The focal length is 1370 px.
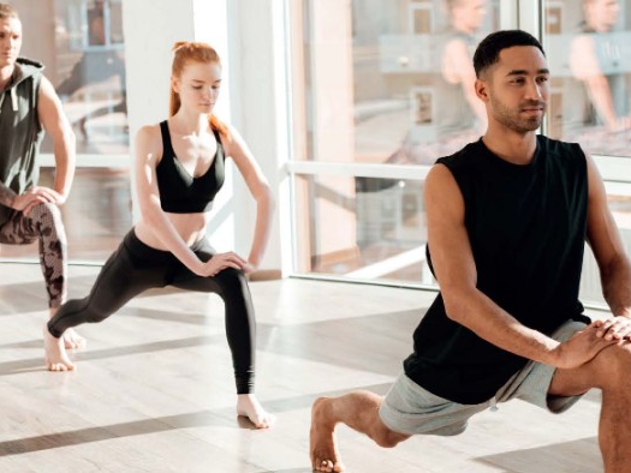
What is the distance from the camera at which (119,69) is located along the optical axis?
7.25m

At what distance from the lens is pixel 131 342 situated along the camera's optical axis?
17.6 feet

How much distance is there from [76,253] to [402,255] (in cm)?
194

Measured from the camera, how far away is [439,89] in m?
6.23

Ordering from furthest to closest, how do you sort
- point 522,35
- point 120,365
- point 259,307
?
point 259,307, point 120,365, point 522,35

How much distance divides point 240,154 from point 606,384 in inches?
67.1

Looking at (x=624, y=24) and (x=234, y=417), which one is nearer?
(x=234, y=417)

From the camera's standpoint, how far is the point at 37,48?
739 cm

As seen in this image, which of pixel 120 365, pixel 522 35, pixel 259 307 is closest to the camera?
pixel 522 35

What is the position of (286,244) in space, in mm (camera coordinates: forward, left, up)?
(6772, 143, -39)

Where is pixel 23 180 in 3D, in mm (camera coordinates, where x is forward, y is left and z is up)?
(5208, 1119, 214)

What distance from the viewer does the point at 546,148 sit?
306cm

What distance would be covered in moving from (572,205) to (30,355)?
9.07 ft

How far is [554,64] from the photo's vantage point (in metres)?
5.93

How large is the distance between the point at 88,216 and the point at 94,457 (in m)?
3.80

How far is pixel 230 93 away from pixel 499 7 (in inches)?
53.7

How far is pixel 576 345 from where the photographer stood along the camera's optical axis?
2874mm

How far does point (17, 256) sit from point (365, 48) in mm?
2430

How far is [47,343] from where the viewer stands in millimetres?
4876

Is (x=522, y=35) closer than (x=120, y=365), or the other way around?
(x=522, y=35)

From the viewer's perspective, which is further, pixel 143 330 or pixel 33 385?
pixel 143 330

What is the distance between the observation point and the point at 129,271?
4.27 meters

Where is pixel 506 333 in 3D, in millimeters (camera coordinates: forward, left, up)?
(2913, -406, -206)
